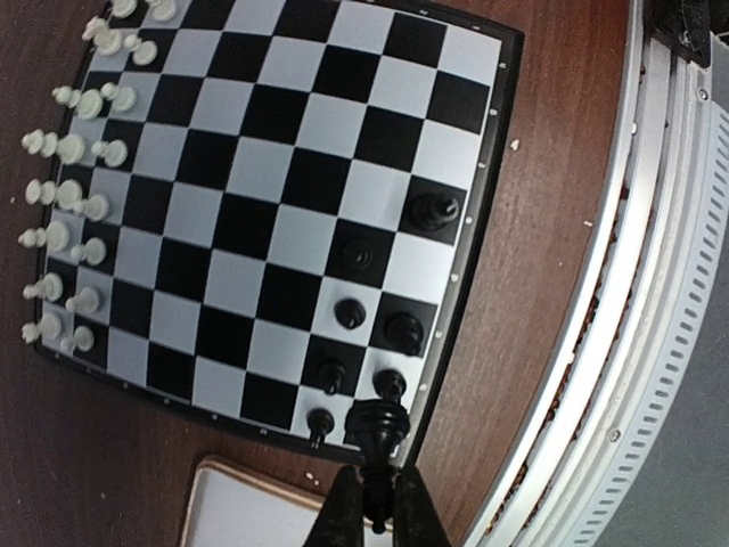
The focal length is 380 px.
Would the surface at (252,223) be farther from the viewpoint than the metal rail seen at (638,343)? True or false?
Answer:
false
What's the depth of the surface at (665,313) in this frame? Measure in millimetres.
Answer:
223
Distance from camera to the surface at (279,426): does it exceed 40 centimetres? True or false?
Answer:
false
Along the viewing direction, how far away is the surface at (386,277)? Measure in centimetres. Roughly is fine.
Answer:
20
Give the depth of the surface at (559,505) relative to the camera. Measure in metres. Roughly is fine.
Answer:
0.24
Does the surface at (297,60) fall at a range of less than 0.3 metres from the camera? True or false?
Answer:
true
